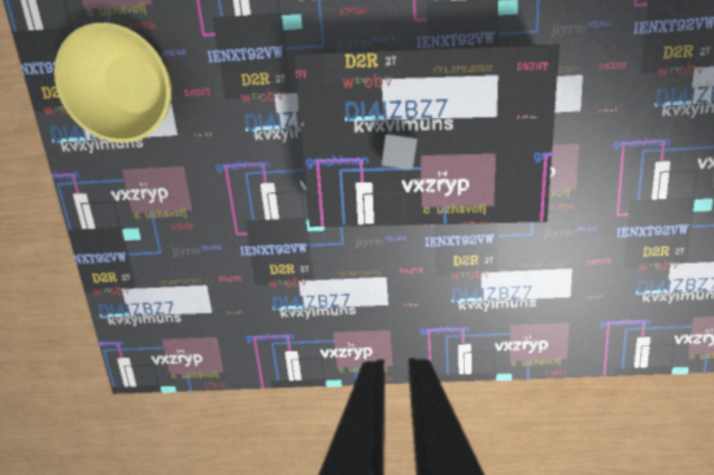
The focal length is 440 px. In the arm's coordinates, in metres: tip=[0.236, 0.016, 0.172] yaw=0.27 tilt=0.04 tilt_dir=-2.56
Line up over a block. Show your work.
Block: pixel (399, 149)
Spot straight below the gripper: (401, 164)
Error right in the picture ≈ -0.001 m
Error up in the picture ≈ 0.015 m
Picture right, in the arm's axes = (cos(yaw), sin(yaw)) = (cos(0.27), sin(0.27)) = (0.964, 0.267)
Picture up, in the arm's axes = (-sin(yaw), cos(yaw)) = (-0.267, 0.964)
Move = error right * picture right + error up * picture up = -0.001 * (0.964, 0.267) + 0.015 * (-0.267, 0.964) = (-0.005, 0.014) m
New position = tip + move = (0.236, 0.016) + (-0.005, 0.014) = (0.231, 0.030) m
Length of the move = sqrt((-0.005)^2 + 0.014^2) = 0.015 m
Already lined up (within 0.02 m)? 0.015 < 0.02, so yes
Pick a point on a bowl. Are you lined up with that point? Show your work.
Bowl: pixel (112, 82)
Spot straight below the gripper: (401, 164)
Error right in the picture ≈ -0.256 m
Error up in the picture ≈ 0.071 m
Picture right, in the arm's axes = (cos(yaw), sin(yaw)) = (cos(0.27), sin(0.27)) = (0.964, 0.267)
Picture up, in the arm's axes = (-sin(yaw), cos(yaw)) = (-0.267, 0.964)
Move = error right * picture right + error up * picture up = -0.256 * (0.964, 0.267) + 0.071 * (-0.267, 0.964) = (-0.266, 0.000) m
New position = tip + move = (0.236, 0.016) + (-0.266, 0.000) = (-0.030, 0.016) m
Length of the move = sqrt((-0.266)^2 + 0.000^2) = 0.266 m
Lined up (within 0.02 m)? 0.266 >= 0.02, so no
